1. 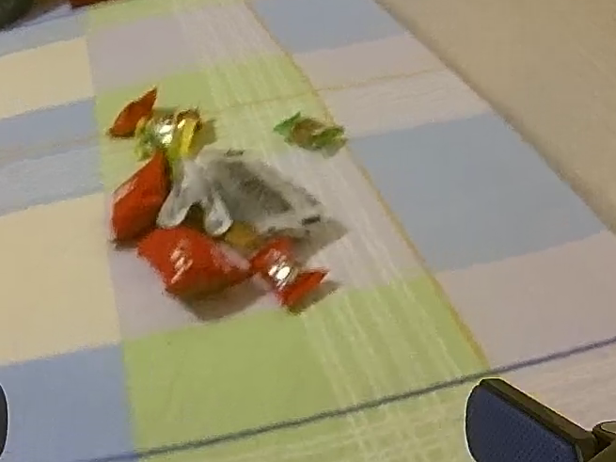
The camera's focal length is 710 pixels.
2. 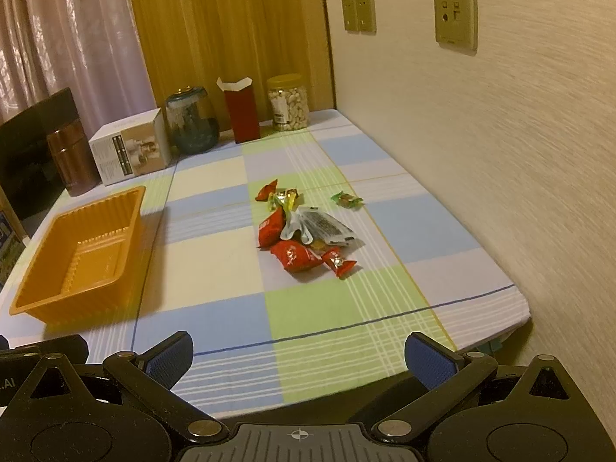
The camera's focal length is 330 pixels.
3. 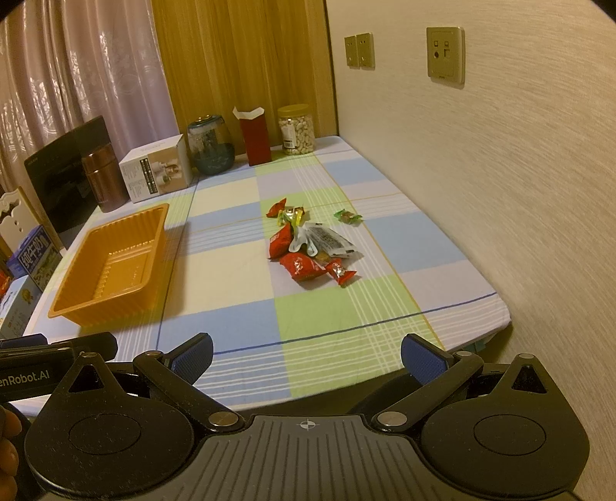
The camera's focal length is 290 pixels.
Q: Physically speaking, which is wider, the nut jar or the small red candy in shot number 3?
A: The nut jar.
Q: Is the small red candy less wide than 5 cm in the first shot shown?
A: Yes.
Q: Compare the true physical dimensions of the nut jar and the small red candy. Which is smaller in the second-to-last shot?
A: The small red candy.
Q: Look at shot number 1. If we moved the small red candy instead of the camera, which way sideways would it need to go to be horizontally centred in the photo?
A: Right.
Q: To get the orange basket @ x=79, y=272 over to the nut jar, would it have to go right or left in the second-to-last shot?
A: Right.
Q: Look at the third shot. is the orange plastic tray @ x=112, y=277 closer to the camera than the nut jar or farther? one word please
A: Closer.
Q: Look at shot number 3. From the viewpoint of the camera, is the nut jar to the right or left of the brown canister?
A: Right.
